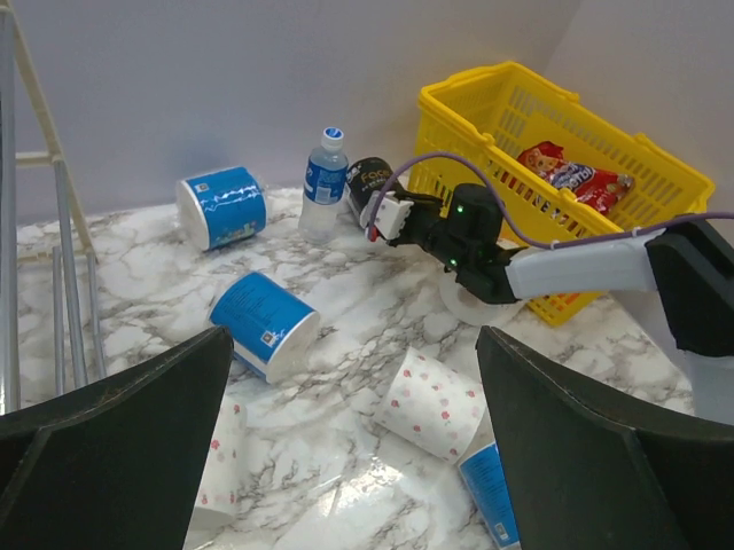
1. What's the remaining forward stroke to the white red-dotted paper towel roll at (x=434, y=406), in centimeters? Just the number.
14.7
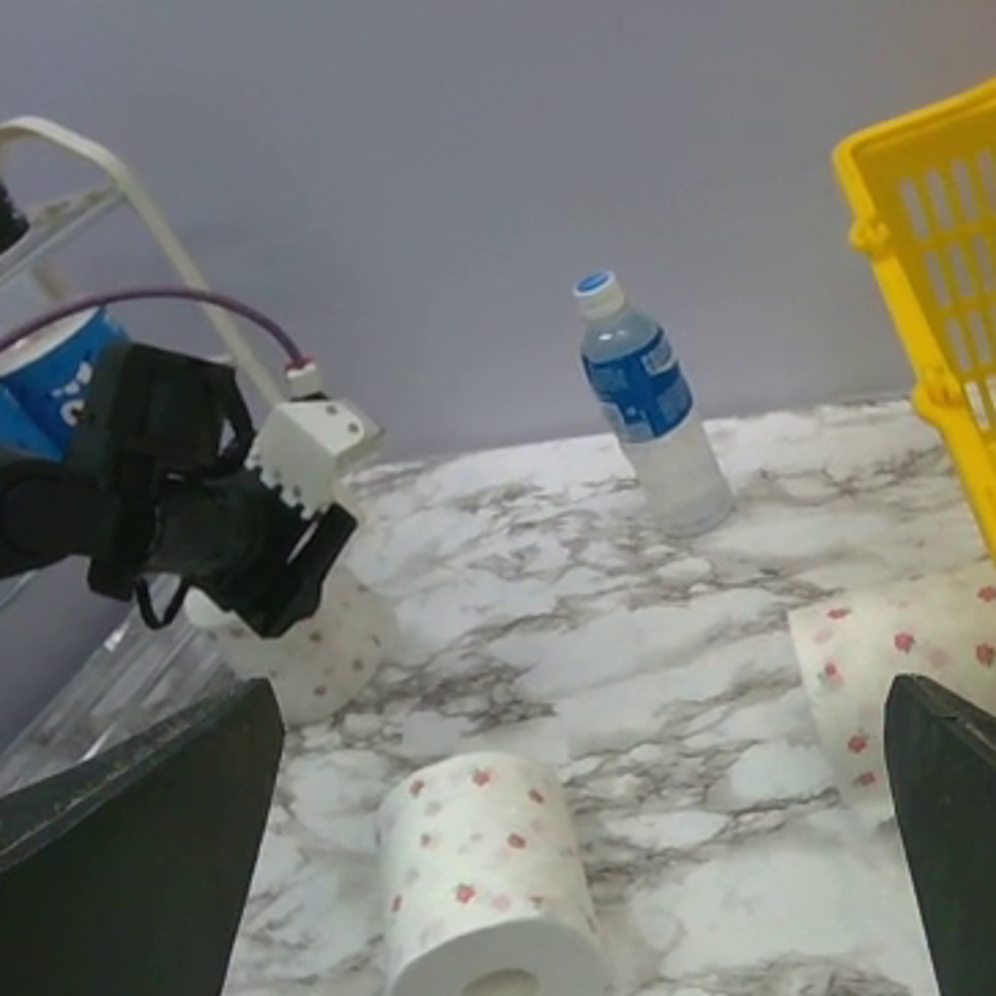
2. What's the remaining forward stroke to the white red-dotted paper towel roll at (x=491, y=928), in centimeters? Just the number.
11.1
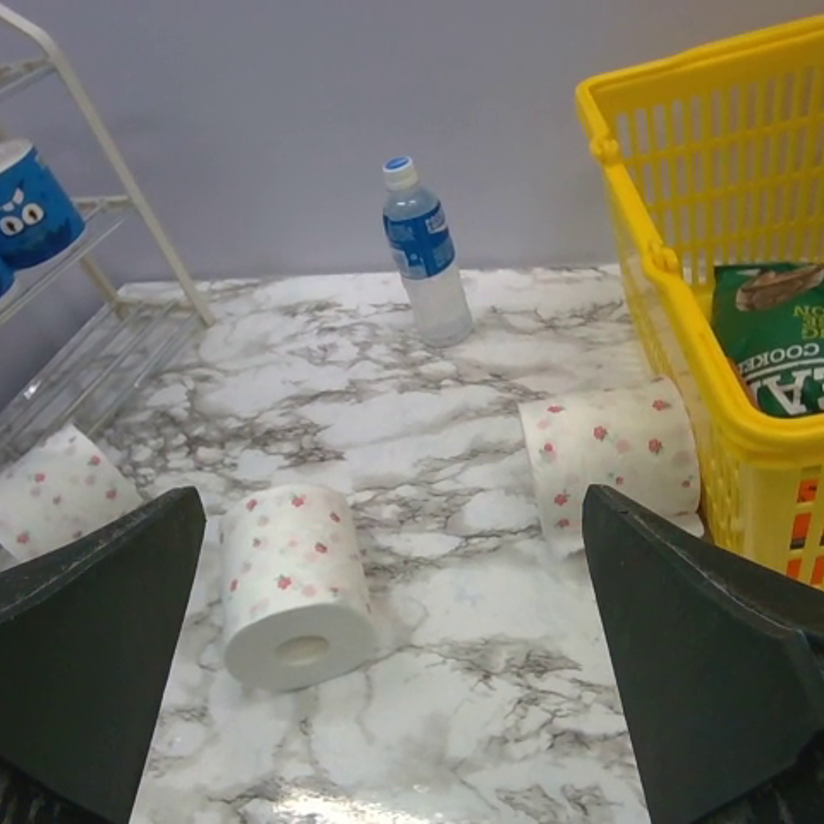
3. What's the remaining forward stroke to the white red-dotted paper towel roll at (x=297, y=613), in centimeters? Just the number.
10.8
